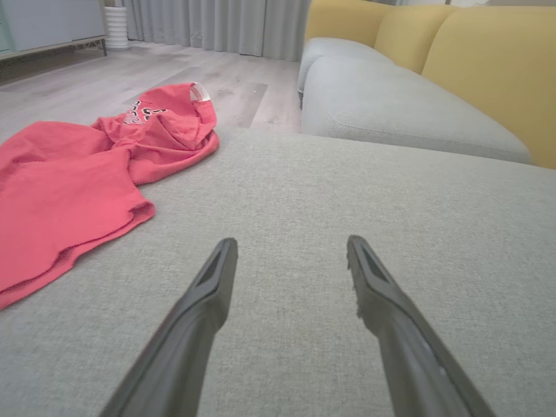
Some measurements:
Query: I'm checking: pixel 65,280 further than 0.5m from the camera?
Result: Nope.
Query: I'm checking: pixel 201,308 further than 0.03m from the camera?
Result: Yep.
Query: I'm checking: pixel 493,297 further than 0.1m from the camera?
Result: Yep.
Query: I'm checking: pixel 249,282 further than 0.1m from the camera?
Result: Yep.
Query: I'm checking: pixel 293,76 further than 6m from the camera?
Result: Nope.
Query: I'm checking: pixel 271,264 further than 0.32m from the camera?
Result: Nope.
